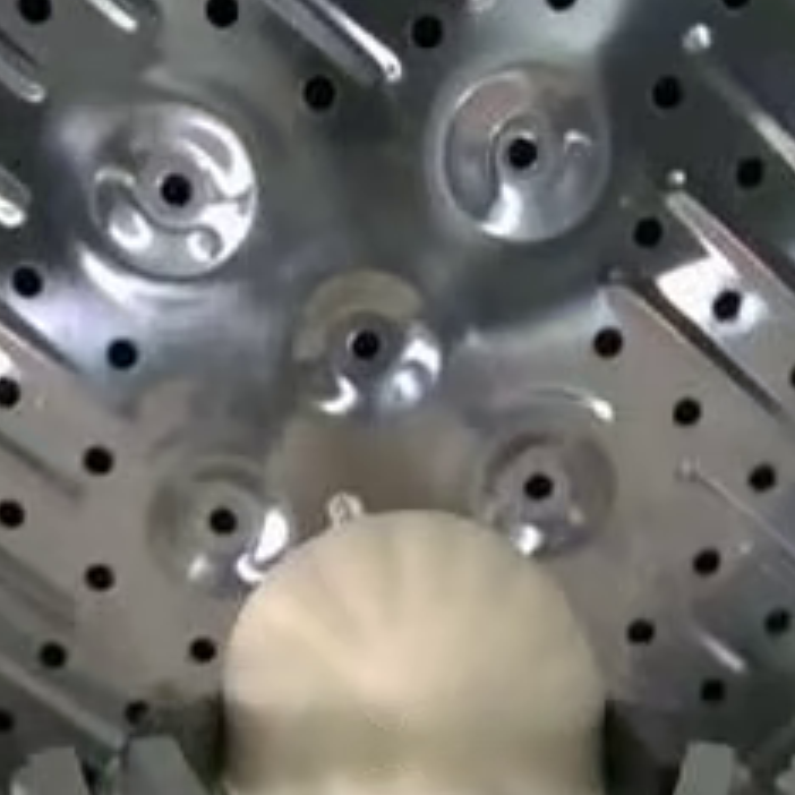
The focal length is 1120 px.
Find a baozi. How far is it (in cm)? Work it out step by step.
Location: (405, 664)
Endpoints: (222, 670), (599, 670)
Size in pixels = 599 - 222 = 377 px
Physical size ≈ 7.9 cm
Distance from the camera = focal length * physical size / size in pixels = 1120 * 7.9 / 377 = 23.5 cm
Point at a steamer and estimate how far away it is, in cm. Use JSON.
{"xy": [42, 273], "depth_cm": 23.3}
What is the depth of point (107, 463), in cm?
25.1
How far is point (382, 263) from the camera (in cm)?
23.3
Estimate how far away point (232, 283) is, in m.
0.234
